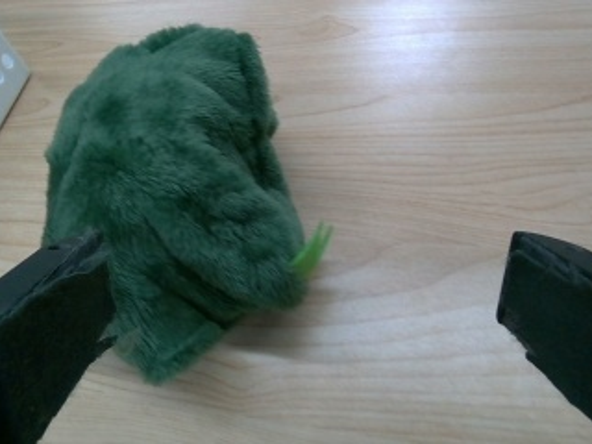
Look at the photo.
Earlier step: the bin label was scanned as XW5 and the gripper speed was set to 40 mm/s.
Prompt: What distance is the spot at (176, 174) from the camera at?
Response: The camera is 13.3 centimeters from the spot at (176, 174).

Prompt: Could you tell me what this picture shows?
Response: A dark green fuzzy item with a bright green piece sticking out of it lies on a light wood-grain surface, with black gripper fingers at both sides and part of a whitish object in the top left corner.

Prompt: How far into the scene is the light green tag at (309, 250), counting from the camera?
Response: The camera is 14.4 centimeters from the light green tag at (309, 250).

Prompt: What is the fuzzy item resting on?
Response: A light wooden surface

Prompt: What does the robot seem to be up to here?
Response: It seems to be getting ready to grasp or handle the soft item lying between its gripper fingers.

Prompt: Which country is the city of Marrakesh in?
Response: Morocco

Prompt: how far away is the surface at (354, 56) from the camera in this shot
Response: About 26.1 centimeters from the camera.

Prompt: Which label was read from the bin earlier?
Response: XW5

